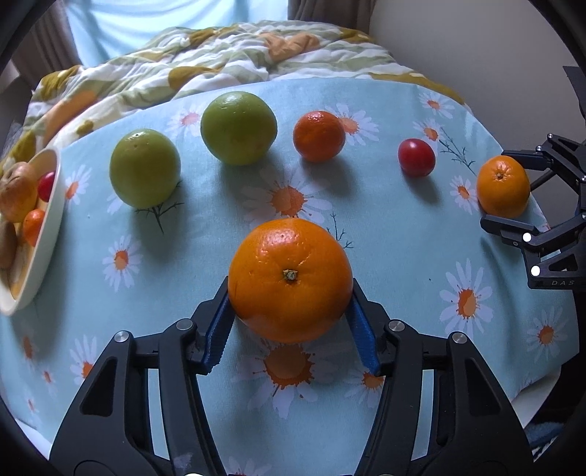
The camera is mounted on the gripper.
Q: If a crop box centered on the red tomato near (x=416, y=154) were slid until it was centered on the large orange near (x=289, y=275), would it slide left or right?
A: left
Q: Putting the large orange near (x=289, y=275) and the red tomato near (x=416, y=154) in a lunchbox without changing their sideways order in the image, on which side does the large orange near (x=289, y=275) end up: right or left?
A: left
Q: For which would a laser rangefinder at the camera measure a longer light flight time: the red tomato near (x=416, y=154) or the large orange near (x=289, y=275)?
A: the red tomato
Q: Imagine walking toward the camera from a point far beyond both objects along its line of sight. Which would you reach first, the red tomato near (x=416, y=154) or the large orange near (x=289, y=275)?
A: the red tomato
